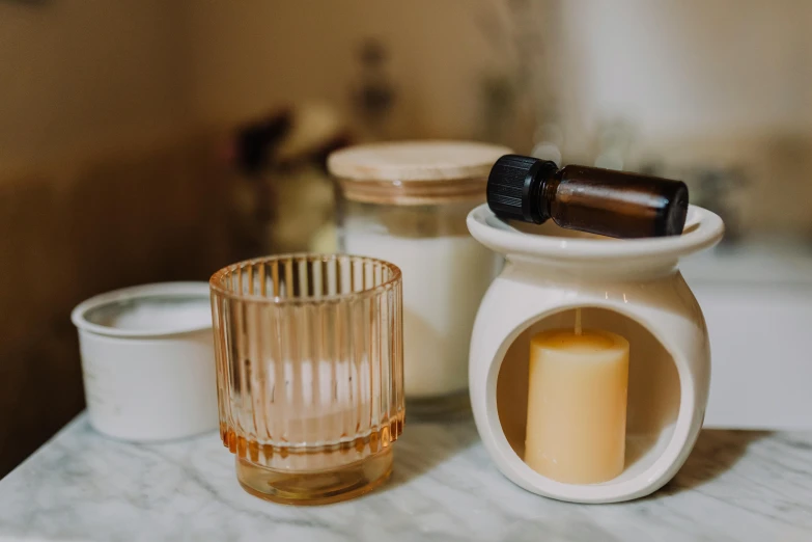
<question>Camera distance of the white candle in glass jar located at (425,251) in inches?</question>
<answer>18.8 inches.</answer>
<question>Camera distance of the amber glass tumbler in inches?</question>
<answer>16.8 inches.</answer>
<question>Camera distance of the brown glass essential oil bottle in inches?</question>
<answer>16.2 inches.</answer>
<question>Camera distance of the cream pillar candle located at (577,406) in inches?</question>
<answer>16.6 inches.</answer>
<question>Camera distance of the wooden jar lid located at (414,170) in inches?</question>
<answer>18.3 inches.</answer>
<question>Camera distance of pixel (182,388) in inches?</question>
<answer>18.6 inches.</answer>
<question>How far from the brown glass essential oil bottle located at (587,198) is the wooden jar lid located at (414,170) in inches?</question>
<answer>3.2 inches.</answer>
